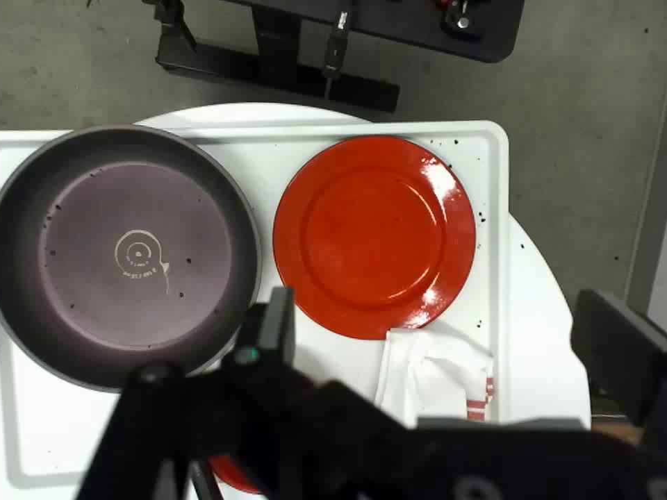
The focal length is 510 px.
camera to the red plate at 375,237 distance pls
64.9 cm.
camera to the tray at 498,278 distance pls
66.6 cm.
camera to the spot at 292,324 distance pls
14.1 cm.
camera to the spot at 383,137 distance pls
62.5 cm.
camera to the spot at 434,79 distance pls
139.6 cm.
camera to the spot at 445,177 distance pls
63.1 cm.
